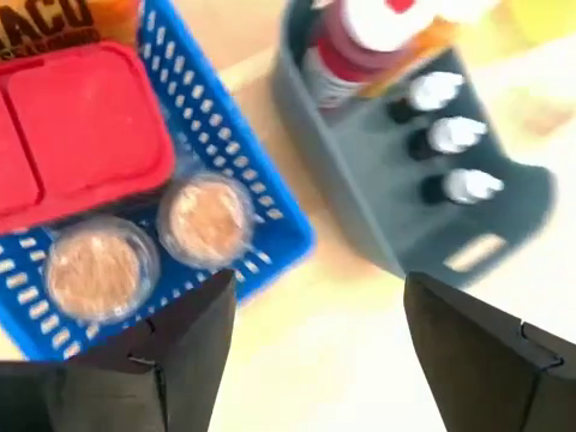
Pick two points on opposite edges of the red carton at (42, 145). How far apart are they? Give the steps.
Actual span ≈ 4.7 cm
Endpoints: (17, 60), (64, 216)
Apparent span = √((64 - 17)² + (216 - 60)²) = 163 px
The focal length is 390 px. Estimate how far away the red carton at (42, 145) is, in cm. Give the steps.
Depth = focal length × actual span / apparent span = 390 × 4.7 / 163 = 11.2 cm
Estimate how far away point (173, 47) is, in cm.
15.9
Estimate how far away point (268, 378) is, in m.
0.216
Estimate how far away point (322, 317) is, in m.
0.225
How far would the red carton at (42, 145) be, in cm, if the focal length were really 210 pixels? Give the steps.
Depth = focal length × actual span / apparent span = 210 × 4.7 / 163 = 6.1 cm
